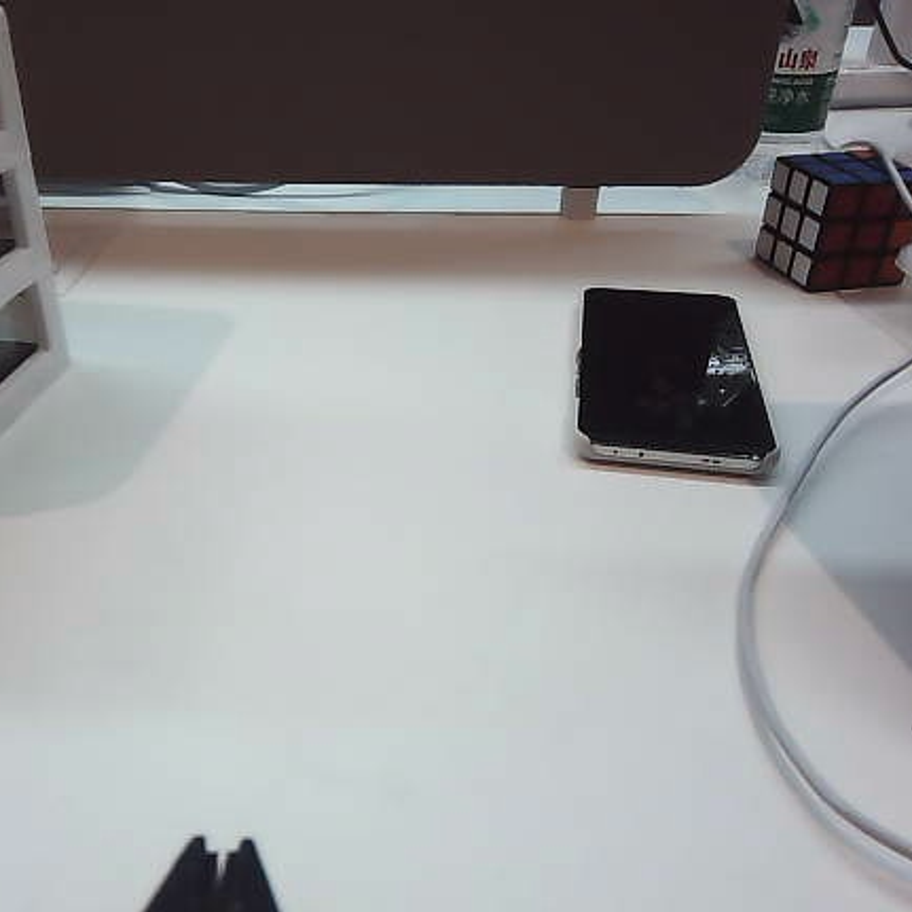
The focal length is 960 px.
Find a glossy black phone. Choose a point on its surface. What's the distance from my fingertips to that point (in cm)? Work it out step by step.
Where the fingertips would meet: pixel (224, 879), depth: about 9.6 cm
Glossy black phone: pixel (673, 377), depth: about 43.0 cm
Ahead = object depth - fingertip depth = 43.0 - 9.6 = 33.4 cm
Right of the fingertips: about 16.9 cm
Down from the fingertips: about -9.4 cm
Straight-line distance = sqrt(ahead^2 + right^2 + down^2) = sqrt(33.4^2 + 16.9^2 + (-9.4)^2) = 38.6 cm
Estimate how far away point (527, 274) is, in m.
0.564
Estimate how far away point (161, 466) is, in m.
0.403
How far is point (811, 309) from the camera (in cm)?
51.0
